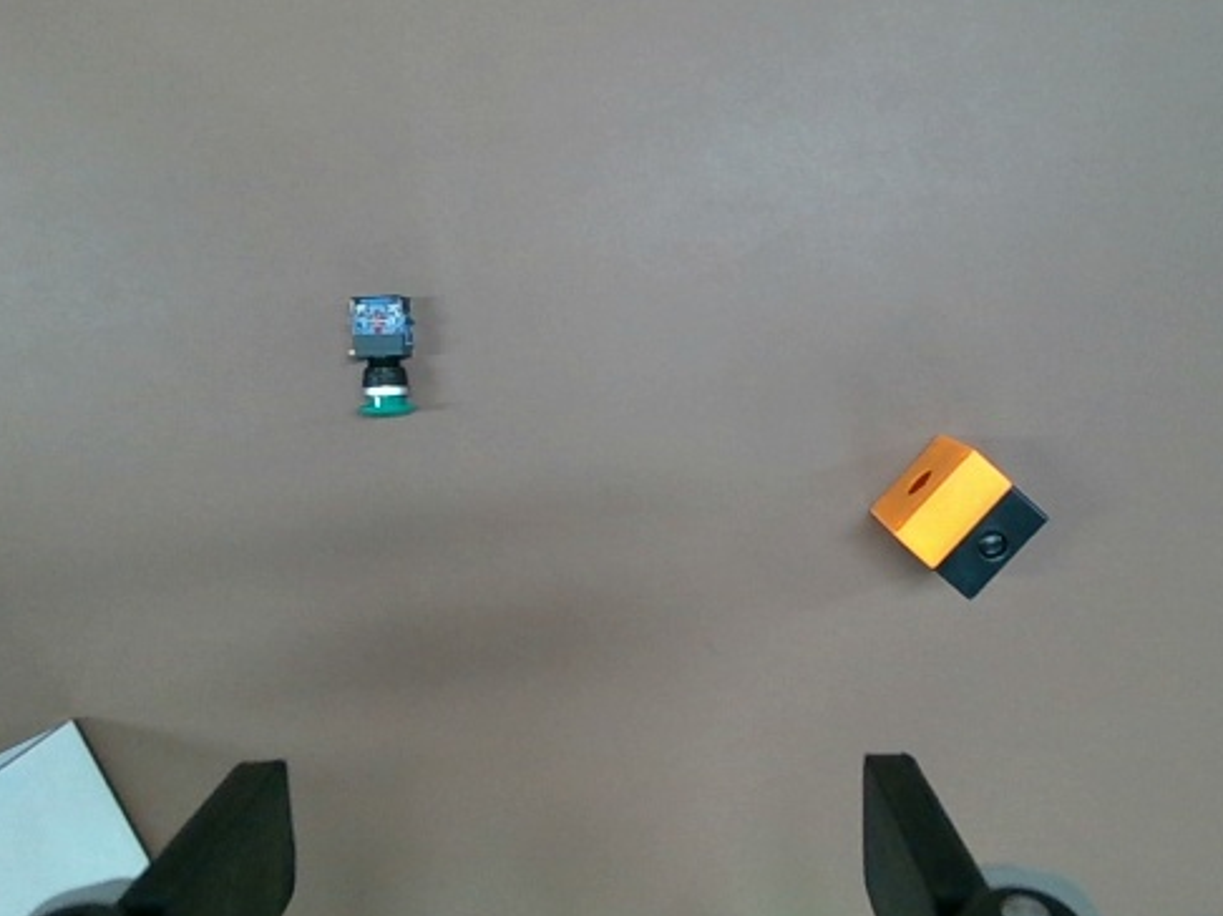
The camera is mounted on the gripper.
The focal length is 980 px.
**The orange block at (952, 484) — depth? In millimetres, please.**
594 millimeters

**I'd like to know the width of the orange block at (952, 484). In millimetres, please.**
72 millimeters

